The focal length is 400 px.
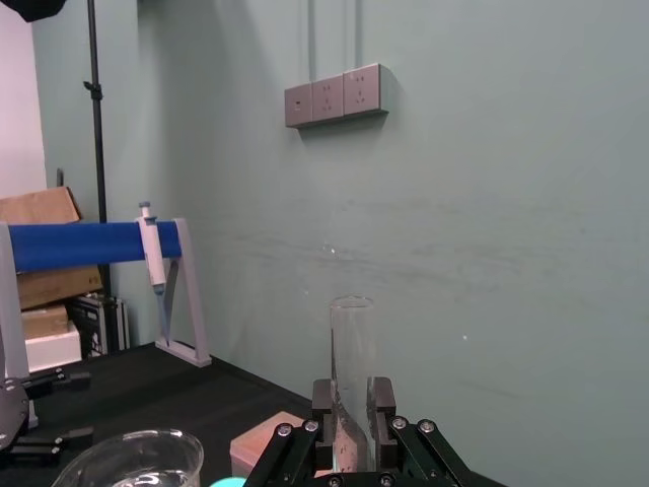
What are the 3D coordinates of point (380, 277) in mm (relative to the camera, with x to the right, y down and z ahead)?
(112, 59, 861)

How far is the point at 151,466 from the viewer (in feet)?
1.033

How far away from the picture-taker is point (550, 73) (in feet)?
2.034

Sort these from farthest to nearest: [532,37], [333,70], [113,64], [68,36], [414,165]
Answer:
1. [68,36]
2. [113,64]
3. [333,70]
4. [414,165]
5. [532,37]

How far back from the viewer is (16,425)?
34.6cm

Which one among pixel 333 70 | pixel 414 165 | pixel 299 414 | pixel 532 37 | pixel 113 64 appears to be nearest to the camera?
pixel 299 414

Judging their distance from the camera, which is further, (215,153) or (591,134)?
(215,153)

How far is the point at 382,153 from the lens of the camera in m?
0.830

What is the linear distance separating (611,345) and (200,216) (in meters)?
1.120

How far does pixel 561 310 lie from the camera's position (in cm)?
64.1

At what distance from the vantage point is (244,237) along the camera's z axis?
3.779 feet

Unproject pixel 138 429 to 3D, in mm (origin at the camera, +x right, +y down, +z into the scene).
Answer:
(-260, 246, 541)

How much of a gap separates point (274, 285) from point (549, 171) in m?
0.712

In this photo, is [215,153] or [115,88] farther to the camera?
[115,88]

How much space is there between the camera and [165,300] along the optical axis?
0.811 meters

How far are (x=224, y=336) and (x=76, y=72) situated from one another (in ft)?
5.023

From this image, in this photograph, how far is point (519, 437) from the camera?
0.703 metres

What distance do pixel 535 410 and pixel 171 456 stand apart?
0.613 m

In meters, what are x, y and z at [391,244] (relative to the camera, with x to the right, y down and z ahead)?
(0.132, -0.012, 0.836)

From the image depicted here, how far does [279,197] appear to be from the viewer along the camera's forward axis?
104.2 cm

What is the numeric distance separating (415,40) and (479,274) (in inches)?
18.10

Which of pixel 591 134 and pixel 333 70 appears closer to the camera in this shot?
pixel 591 134

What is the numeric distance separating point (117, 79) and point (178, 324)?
1007mm
